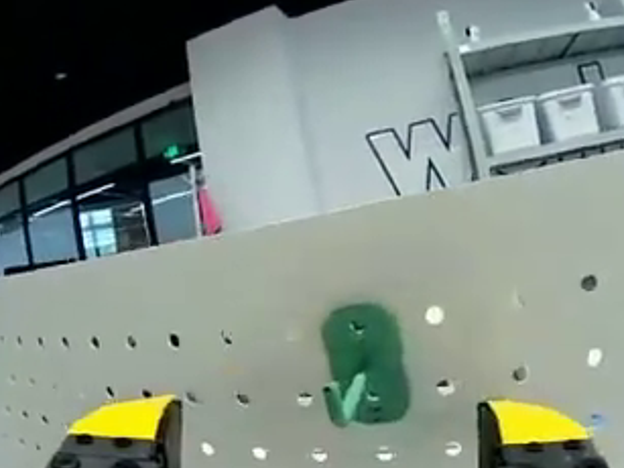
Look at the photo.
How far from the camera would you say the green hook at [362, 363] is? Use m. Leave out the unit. 0.140
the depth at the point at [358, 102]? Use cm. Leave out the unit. 262.1
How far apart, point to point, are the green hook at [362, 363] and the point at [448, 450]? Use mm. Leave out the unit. 46
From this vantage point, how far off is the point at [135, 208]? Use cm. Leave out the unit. 371.1
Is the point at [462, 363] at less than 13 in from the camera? yes
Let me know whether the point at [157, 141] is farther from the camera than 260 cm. yes
